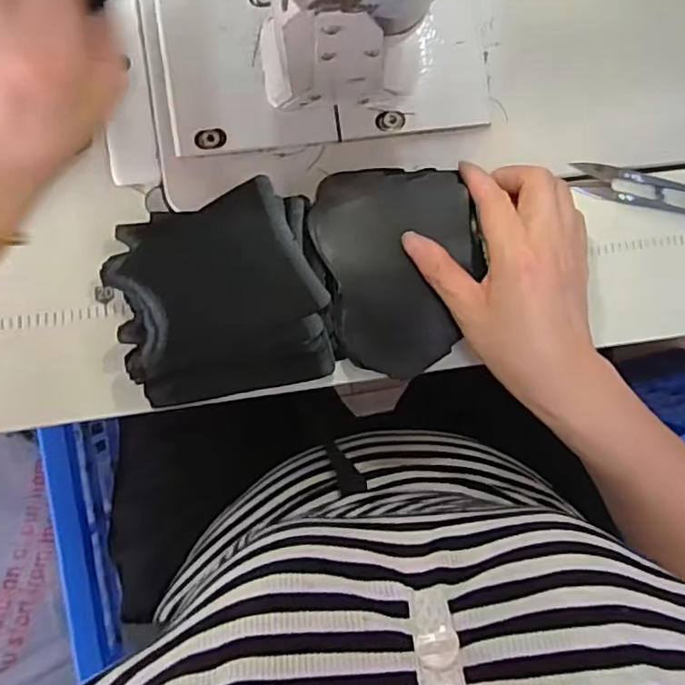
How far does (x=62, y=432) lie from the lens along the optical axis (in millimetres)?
548

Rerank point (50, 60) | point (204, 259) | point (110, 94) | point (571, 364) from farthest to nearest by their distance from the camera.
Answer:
point (204, 259)
point (571, 364)
point (110, 94)
point (50, 60)

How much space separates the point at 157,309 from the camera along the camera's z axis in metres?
0.363

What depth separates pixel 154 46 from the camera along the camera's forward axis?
367mm

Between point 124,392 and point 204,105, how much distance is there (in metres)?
0.182

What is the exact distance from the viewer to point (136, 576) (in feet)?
1.707

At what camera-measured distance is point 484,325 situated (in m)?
0.332

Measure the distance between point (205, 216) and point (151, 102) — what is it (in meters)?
0.086

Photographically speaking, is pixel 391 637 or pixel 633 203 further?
pixel 633 203

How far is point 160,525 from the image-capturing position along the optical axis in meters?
0.518

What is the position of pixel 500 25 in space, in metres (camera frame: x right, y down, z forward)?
(0.103, -0.209, 0.362)

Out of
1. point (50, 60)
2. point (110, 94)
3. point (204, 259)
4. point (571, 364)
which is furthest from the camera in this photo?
point (204, 259)

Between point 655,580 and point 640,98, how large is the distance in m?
0.305

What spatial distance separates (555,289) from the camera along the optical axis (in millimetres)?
320

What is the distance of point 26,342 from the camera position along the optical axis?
15.16 inches

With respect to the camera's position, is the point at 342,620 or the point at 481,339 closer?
the point at 342,620

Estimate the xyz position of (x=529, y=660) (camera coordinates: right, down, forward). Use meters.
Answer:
(0.068, 0.111, 0.227)

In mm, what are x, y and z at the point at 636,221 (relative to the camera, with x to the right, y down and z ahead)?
(198, -82, 379)

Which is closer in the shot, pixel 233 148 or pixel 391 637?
pixel 391 637

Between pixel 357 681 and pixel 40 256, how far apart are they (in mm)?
300

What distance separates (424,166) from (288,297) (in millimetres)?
121

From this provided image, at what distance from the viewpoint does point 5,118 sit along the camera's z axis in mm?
246

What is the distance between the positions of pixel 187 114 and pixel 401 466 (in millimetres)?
280
